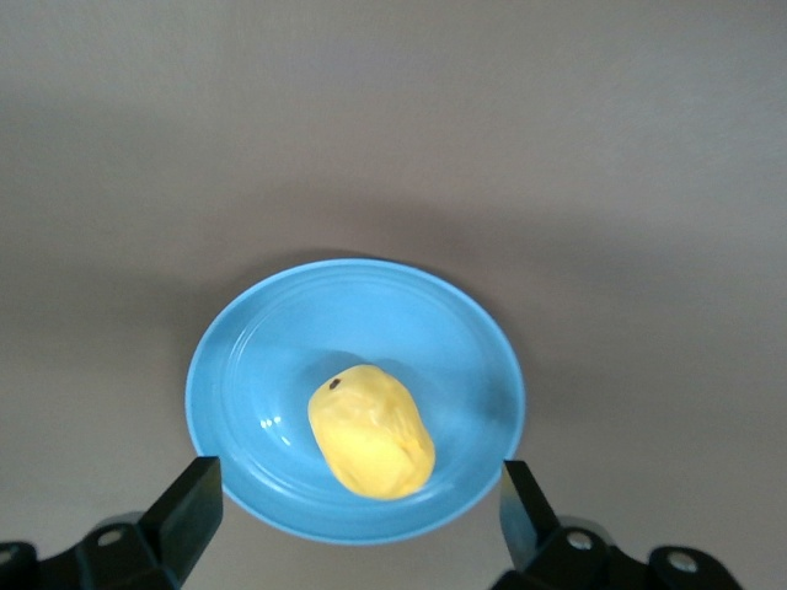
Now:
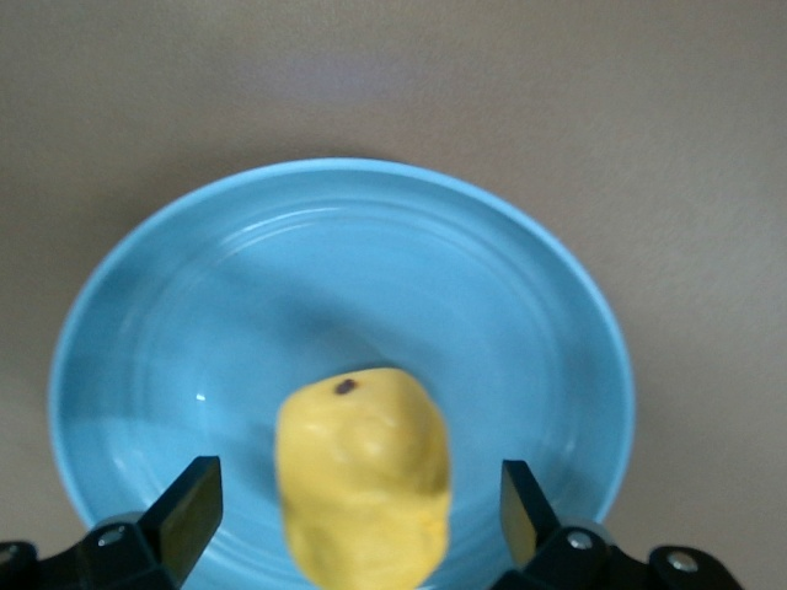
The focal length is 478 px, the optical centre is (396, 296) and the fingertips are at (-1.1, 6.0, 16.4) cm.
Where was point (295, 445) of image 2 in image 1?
[318, 423]
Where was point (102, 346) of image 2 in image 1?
[205, 399]
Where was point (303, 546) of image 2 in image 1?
[341, 473]
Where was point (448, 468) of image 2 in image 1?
[413, 418]
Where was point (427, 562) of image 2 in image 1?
[412, 465]
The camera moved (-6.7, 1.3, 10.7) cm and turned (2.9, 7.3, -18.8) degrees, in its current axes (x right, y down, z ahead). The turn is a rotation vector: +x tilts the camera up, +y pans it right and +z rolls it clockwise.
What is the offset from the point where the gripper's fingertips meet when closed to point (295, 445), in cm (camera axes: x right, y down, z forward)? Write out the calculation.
Same point in image 1: (318, 423)
Lens distortion: small
Without the rotation = (318, 423) rotated by (-2.9, -7.3, 18.8) degrees = (210, 410)
Parallax in x = 210 - 295 = -85 px
Pixels from centre = 210 - 396 = -186 px
Depth = (focal length * move right - pixels from centre * move ahead) / parallax = (478 * (-6.7) - (-186) * 10.7) / (-85) = (-3202.6 - (-1990.2)) / (-85) = -1212.4 / (-85) = 14.3 cm
Right of the camera = (x - centre x) * depth / focal length = (295 - 396) * 14.3 / 478 = -3.0 cm
Down from the camera = (y - centre y) * depth / focal length = (445 - 296) * 14.3 / 478 = 4.5 cm
Offset = (right, down, depth) - fingertips = (-3.0, 4.5, 14.3) - (-1.1, 6.0, 16.4) = (-1.9, -1.5, -2.1) cm
Would closing now pinch that exact spot? maybe
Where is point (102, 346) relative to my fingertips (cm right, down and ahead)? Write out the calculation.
Same point in image 1: (205, 399)
Lens distortion: small
Without the rotation = (205, 399) rotated by (-2.9, -7.3, 18.8) degrees = (99, 349)
Parallax in x = 99 - 102 = -3 px, too small to triangulate
Estimated depth: about 15.9 cm
Right of the camera = (x - centre x) * depth / focal length = (102 - 396) * 15.9 / 478 = -9.8 cm
Down from the camera = (y - centre y) * depth / focal length = (346 - 296) * 15.9 / 478 = 1.7 cm
Offset = (right, down, depth) - fingertips = (-9.8, 1.7, 15.9) - (-1.1, 6.0, 16.4) = (-8.7, -4.3, -0.5) cm
Would closing now pinch that exact spot? no
